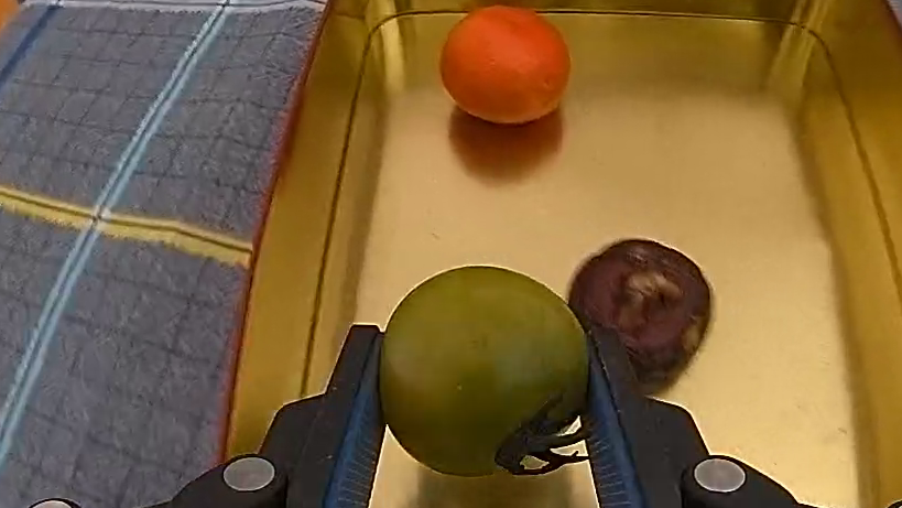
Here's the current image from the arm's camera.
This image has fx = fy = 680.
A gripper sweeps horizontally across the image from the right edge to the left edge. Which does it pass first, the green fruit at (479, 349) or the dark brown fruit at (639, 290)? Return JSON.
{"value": "the dark brown fruit"}
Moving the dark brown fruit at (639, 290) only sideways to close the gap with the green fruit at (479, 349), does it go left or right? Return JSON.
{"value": "left"}
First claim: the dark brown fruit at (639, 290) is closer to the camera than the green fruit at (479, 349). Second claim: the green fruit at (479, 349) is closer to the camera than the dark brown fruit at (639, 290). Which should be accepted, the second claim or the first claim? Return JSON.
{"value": "the second claim"}
